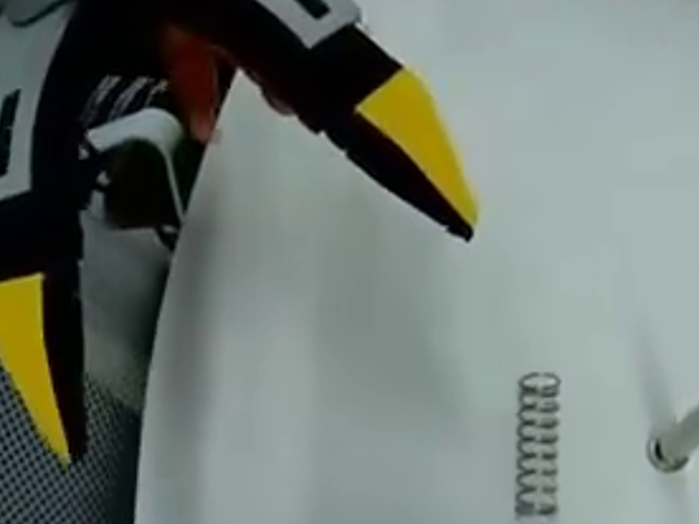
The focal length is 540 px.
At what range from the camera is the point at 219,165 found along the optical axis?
30.4 centimetres

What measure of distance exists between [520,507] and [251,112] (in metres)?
0.270

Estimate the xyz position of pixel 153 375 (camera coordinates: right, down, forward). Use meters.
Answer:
(-0.092, 0.047, 0.232)

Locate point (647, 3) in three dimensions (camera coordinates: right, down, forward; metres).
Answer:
(0.218, -0.223, 0.353)

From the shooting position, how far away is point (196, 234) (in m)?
0.276

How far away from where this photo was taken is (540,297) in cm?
21.4

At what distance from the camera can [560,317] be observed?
0.680ft

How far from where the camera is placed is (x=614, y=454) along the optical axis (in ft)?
0.556

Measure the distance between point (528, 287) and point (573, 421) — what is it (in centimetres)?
6.2

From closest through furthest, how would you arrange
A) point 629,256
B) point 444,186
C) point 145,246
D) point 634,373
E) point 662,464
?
1. point 444,186
2. point 662,464
3. point 634,373
4. point 629,256
5. point 145,246

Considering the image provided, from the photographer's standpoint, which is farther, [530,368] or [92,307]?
[92,307]

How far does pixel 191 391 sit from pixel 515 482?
0.140 meters

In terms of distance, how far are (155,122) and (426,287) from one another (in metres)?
0.498

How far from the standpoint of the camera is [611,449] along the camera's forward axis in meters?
0.171

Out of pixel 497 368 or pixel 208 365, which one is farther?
pixel 208 365

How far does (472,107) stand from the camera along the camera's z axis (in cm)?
29.4

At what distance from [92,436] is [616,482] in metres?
0.224

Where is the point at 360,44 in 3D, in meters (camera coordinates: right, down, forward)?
(0.000, -0.062, 0.146)

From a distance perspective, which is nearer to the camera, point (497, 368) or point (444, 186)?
point (444, 186)

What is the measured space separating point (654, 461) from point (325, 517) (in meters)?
0.125

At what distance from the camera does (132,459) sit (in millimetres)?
230

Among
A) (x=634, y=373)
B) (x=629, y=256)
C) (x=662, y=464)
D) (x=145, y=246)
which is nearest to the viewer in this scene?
(x=662, y=464)

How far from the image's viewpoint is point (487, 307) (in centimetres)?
21.6
